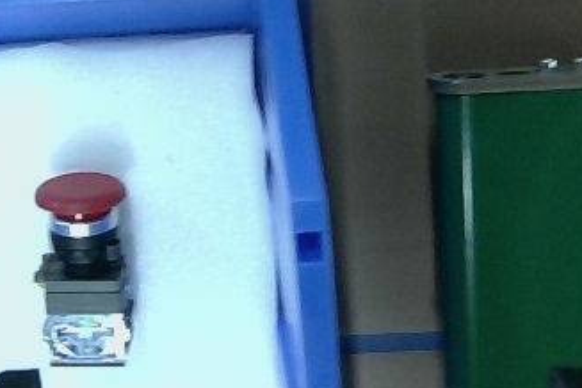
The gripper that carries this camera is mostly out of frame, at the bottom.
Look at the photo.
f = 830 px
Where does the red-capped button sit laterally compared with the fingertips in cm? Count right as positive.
-8.0
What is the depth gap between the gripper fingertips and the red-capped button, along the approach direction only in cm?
18.6
